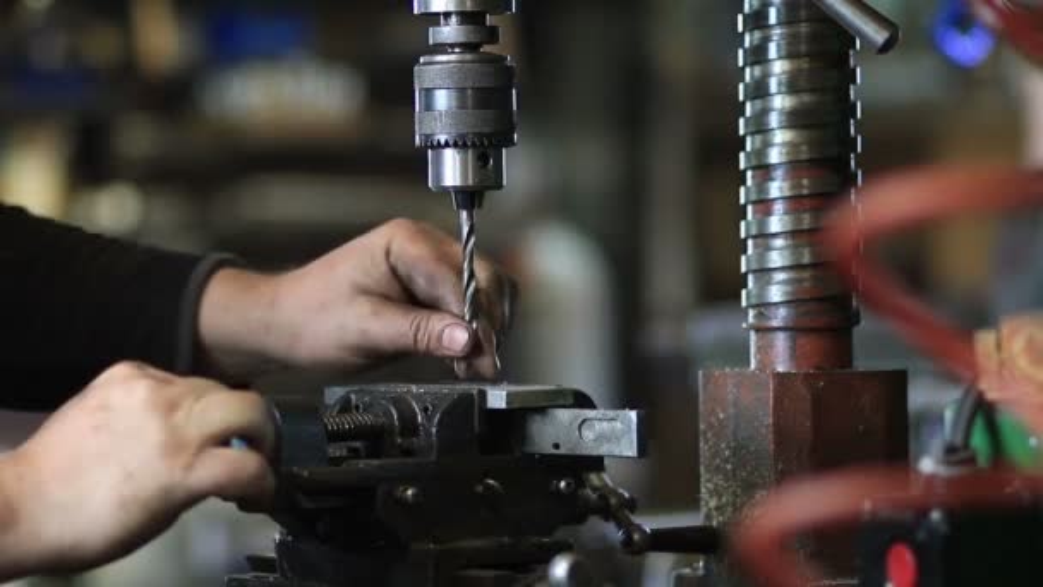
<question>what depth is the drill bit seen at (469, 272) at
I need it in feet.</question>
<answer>4.5</answer>
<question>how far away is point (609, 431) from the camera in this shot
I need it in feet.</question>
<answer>4.0</answer>
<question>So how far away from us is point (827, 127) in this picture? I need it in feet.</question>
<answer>4.1</answer>
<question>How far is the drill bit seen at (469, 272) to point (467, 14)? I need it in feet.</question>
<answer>0.5</answer>
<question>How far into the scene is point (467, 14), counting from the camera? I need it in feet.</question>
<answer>4.2</answer>
